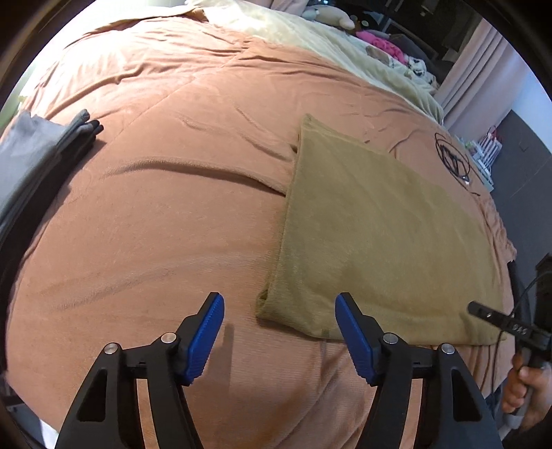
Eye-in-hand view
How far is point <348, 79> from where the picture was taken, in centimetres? 50.1 cm
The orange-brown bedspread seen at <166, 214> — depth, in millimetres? 173 mm
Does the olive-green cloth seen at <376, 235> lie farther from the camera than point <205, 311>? yes
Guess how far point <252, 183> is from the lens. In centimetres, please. 21.7 cm
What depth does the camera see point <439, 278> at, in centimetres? 22.7 cm
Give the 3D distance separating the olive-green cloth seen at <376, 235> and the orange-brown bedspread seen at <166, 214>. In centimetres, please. 22.1 cm
